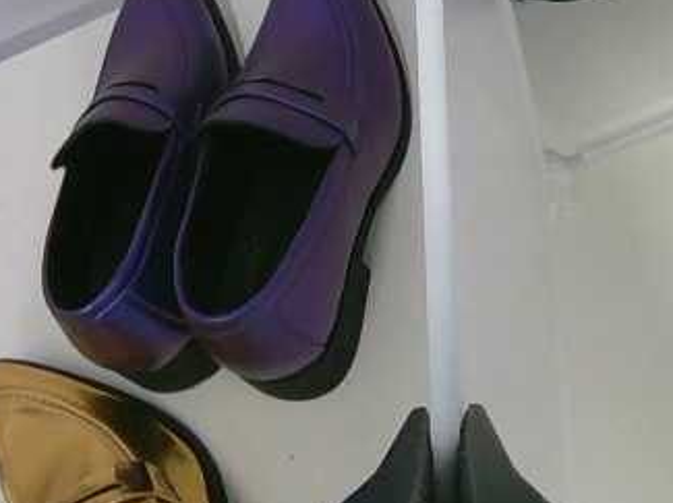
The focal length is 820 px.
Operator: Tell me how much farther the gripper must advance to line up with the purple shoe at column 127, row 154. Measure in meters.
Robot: Around 0.285 meters
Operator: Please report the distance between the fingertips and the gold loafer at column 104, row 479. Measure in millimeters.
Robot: Around 334 millimeters
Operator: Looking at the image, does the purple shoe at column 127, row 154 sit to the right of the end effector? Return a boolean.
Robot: False
